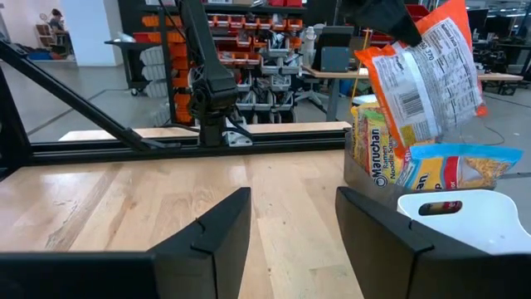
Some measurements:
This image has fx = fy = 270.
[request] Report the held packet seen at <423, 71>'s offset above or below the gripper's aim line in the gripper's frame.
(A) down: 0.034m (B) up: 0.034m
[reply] (B)
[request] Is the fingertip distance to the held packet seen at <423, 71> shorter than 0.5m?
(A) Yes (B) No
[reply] (A)
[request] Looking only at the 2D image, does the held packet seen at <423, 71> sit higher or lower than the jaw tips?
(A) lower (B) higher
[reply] (B)
